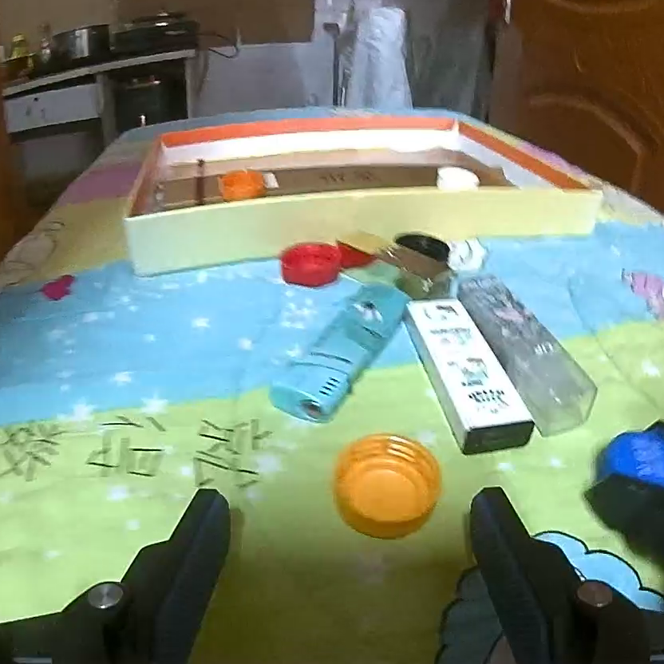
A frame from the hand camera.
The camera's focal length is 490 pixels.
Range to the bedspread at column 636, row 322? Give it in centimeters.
21.9
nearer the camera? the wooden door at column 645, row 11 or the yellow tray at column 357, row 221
yellow tray
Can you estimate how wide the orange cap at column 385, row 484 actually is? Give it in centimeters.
3.0
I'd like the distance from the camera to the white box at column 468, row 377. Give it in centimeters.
16.8
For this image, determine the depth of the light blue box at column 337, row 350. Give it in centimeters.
17.8
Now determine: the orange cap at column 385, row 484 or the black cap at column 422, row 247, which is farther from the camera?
black cap
